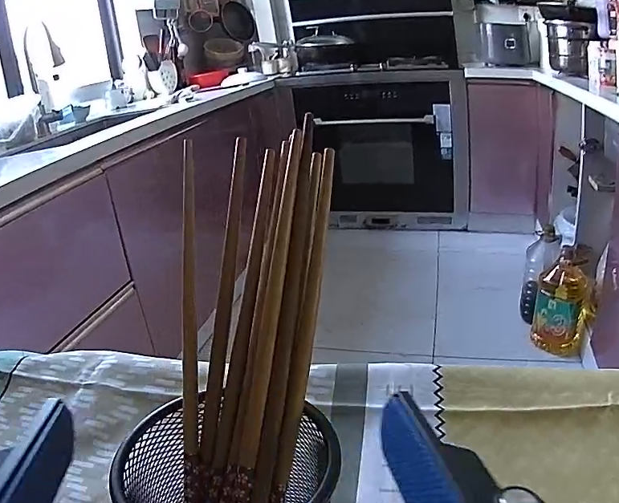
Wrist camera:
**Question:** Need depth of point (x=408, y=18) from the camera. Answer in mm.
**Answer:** 2342 millimeters.

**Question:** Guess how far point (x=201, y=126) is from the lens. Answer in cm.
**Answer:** 158.7 centimeters.

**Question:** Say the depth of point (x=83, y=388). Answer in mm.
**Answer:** 338 millimeters.

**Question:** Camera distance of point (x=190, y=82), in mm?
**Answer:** 2292 millimeters.

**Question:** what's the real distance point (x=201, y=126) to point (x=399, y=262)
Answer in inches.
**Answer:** 40.3 inches.

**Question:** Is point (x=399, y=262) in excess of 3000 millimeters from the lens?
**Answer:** No.

